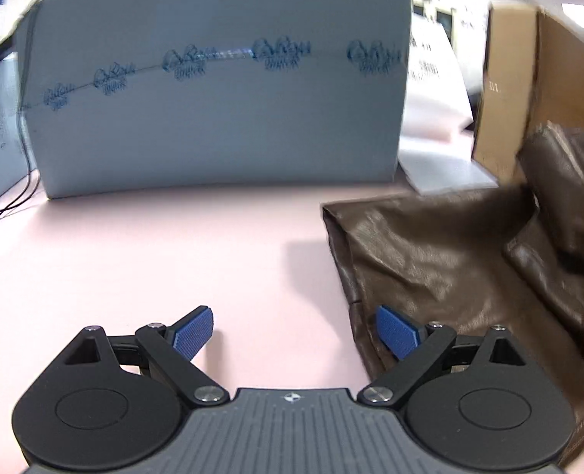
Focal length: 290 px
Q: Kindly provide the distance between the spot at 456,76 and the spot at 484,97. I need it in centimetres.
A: Roughly 14.4 centimetres.
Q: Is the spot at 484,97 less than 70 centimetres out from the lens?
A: yes
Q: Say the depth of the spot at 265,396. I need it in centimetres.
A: It's roughly 6.0 centimetres from the lens.
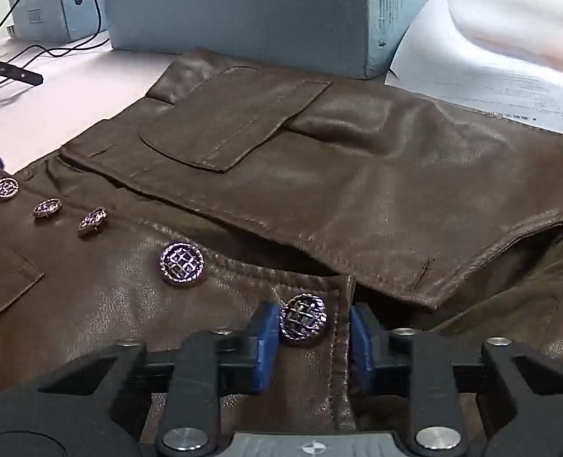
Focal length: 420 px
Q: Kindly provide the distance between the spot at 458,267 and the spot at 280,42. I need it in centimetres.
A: Roughly 35.8 centimetres.
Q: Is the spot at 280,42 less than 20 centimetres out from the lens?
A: no
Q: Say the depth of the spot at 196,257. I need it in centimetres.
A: It's roughly 18.0 centimetres from the lens.
